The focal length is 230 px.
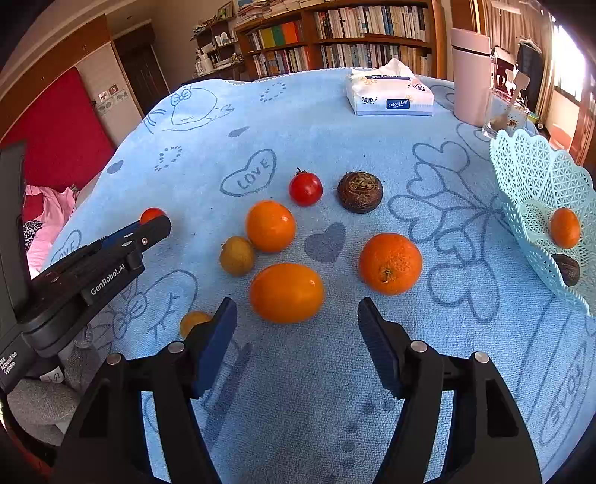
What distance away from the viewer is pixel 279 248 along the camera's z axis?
0.545ft

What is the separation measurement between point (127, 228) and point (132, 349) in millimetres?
103

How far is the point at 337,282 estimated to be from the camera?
151mm

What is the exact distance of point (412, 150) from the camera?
21.5cm

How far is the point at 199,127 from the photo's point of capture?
36.9 centimetres

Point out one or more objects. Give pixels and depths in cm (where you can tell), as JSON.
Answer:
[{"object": "small tan fruit", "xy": [237, 256], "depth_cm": 15.6}, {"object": "oval orange", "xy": [285, 293], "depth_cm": 12.2}, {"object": "lattice basket", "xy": [537, 178]}, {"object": "wrinkled dark fruit", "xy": [360, 191], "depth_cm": 17.2}]

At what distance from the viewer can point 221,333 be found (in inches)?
3.57

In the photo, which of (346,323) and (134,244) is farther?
(346,323)

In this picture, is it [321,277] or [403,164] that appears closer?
[321,277]

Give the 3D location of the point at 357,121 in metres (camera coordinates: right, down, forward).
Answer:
(0.084, -0.165, 0.271)

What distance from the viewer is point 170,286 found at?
174 millimetres

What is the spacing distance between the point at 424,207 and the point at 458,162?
9.4 cm

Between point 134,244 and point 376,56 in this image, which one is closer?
point 134,244

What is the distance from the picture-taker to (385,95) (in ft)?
0.829

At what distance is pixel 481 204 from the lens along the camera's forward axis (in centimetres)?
15.8

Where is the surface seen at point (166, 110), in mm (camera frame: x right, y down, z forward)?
(-253, -265, 344)

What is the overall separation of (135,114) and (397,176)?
149.75 inches

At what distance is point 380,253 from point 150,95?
5319 mm
